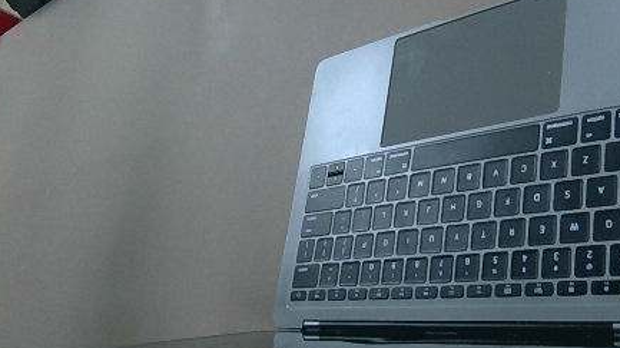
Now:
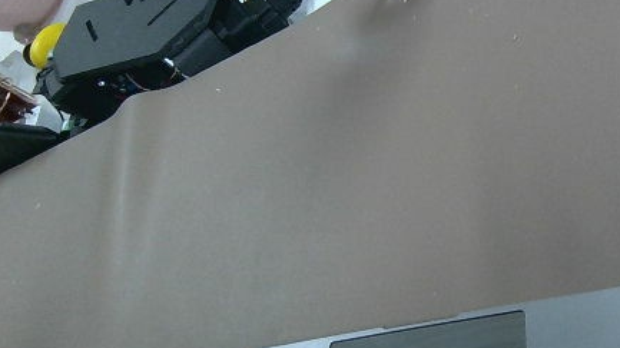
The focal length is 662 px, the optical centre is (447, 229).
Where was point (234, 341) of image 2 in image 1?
[314, 56]
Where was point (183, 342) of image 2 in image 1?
[272, 64]
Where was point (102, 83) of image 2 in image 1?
out of view
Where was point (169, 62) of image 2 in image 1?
out of view
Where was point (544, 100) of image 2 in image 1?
out of view
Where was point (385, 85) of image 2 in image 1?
out of view
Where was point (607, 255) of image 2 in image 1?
out of view
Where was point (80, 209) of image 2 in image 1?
out of view
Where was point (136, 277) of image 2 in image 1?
[232, 18]
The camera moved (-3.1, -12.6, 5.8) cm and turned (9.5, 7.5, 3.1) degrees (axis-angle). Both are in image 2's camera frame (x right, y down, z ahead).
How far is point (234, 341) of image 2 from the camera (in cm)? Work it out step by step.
In image 1: (314, 56)
Lens distortion: small
With the camera's turn undone = (314, 56) rotated by (-9.5, -7.5, -3.1) degrees = (220, 175)
Shift in y = 175 - 341 = -166 px
Pixels from centre = 175 - 229 = -54 px
Depth = (focal length × move down - pixels from centre × move ahead) / shift = (662 × (-12.6) - (-54) × 5.8) / (-166) = (-8341.2 - (-313.2)) / (-166) = -8028 / (-166) = 48.4 cm
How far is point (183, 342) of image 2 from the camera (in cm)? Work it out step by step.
In image 1: (272, 64)
Lens distortion: small
With the camera's turn undone = (272, 64) rotated by (-9.5, -7.5, -3.1) degrees = (175, 184)
Shift in y = 184 - 342 = -158 px
Pixels from centre = 184 - 229 = -45 px
Depth = (focal length × move down - pixels from centre × move ahead) / shift = (662 × (-12.6) - (-45) × 5.8) / (-158) = (-8341.2 - (-261)) / (-158) = -8080.2 / (-158) = 51.1 cm
